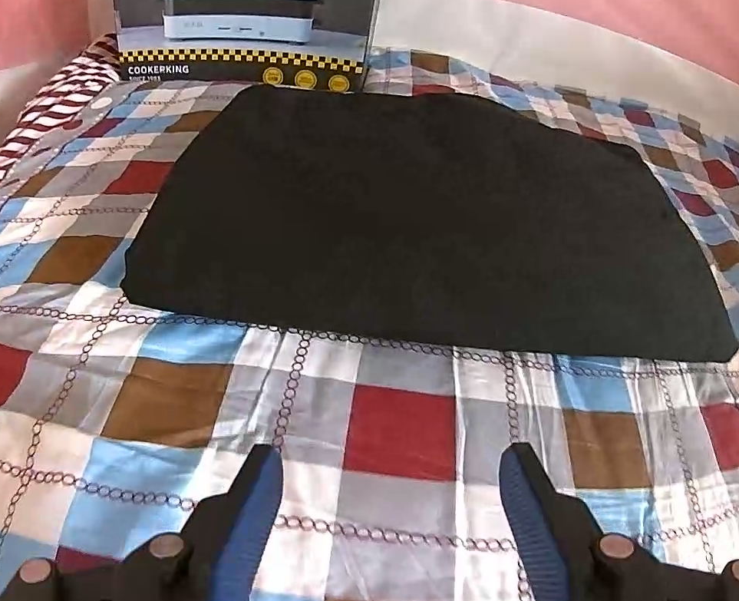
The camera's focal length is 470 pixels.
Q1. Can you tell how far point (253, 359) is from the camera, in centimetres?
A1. 32.5 cm.

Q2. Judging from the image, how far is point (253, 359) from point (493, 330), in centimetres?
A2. 17.7 cm.

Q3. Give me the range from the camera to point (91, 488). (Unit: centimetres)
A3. 22.7 cm.

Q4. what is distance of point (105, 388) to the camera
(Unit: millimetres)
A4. 281 mm.

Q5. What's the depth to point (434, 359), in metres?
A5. 0.351 m.

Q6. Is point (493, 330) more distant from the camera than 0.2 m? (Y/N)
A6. Y.

